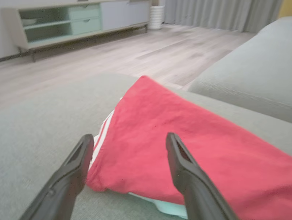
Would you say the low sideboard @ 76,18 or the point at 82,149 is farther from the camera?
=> the low sideboard @ 76,18
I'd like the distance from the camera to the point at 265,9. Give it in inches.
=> 117.6 in
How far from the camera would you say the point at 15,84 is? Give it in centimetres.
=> 135.7 cm
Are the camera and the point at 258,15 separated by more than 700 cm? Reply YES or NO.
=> NO
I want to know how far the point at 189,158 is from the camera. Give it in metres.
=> 0.089 m
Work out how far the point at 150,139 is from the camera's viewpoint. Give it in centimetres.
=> 21.8 cm
